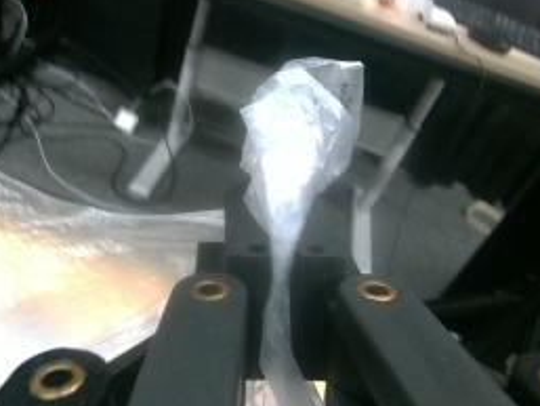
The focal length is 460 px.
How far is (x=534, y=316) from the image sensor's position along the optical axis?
1076 millimetres

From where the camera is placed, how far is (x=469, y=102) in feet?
5.710

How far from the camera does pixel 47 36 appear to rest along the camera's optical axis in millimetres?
1794

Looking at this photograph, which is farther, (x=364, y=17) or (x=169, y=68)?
(x=169, y=68)

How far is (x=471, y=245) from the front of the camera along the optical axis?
5.895 ft

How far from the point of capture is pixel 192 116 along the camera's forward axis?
5.220 ft

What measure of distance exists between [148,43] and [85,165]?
18.77 inches

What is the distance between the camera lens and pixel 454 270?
1.654 metres

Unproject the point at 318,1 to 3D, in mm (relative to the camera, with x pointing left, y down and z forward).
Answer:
(-94, -403, 923)

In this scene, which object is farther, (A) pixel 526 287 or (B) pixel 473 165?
(B) pixel 473 165

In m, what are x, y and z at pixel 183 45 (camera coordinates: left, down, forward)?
(0.287, -0.521, 1.491)

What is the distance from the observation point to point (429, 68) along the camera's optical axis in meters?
0.879

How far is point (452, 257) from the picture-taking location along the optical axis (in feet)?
5.584

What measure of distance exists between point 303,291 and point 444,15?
1113 millimetres

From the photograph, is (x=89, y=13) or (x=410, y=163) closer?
(x=89, y=13)

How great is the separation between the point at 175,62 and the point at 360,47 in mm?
859

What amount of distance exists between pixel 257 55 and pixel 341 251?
4.830 feet
